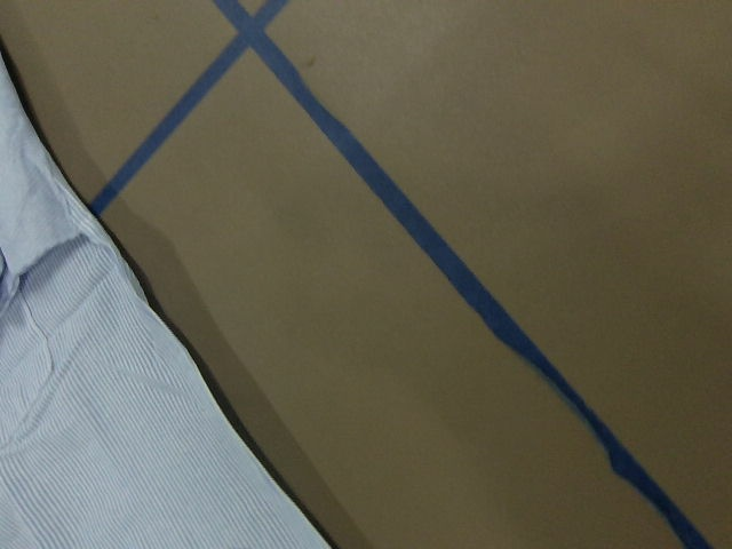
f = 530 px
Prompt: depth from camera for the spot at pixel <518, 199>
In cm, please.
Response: 21.1 cm.

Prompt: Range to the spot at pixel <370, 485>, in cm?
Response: 22.8 cm.

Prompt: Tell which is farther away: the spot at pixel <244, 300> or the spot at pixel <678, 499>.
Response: The spot at pixel <244, 300>.

